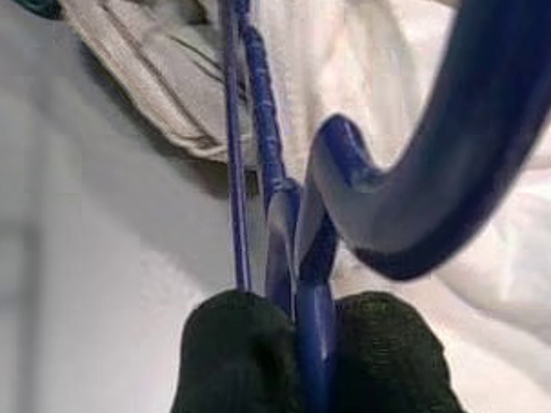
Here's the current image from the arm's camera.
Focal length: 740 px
- Give the depth of the surface at (293, 44) relative to the camera. Give it in inches. Number only.
= 11.9
- Tell me how far into the scene the surface at (31, 310) sits, measured from the camera. Give it in inches. Number only.
= 9.9
- Find the depth of the surface at (168, 273). Give it in inches. Number only.
= 11.4
